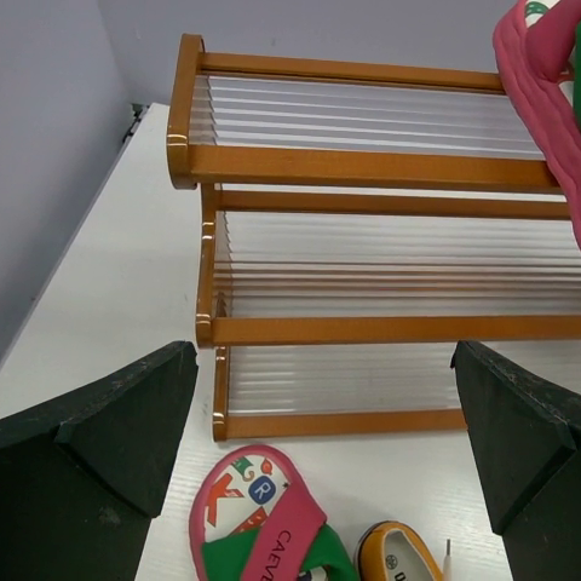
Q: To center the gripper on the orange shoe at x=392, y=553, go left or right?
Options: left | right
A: right
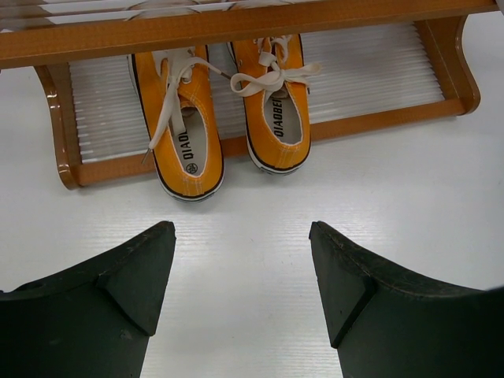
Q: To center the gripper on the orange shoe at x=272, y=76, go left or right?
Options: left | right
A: right
